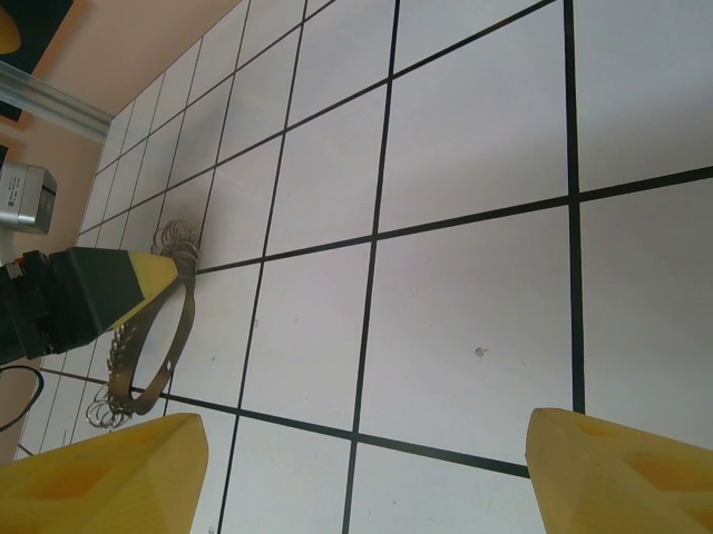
what depth is pixel x=657, y=318 at 138 millimeters
Estimate how far pixel x=478, y=56 lies from pixel x=54, y=297 in the physical scene. 288 millimeters
What's the spatial distance between pixel x=254, y=28 and pixel x=394, y=65? 224 millimeters
is pixel x=254, y=28 closer than 600 millimeters to the camera
Return a boolean. true
